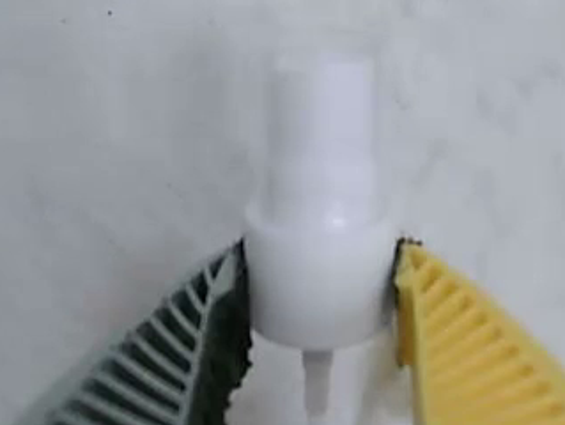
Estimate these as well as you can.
The depth at the surface at x=551, y=41 is 16.9 cm.
From where the picture was taken, the surface at x=176, y=303 is about 11.7 cm away.
From where the picture was taken, the surface at x=339, y=346 is about 12.5 cm away.
The camera is separated from the surface at x=133, y=298 by 18.4 cm.
The depth at the surface at x=273, y=402 is 17.2 cm.
The depth of the surface at x=69, y=409 is 9.6 cm.
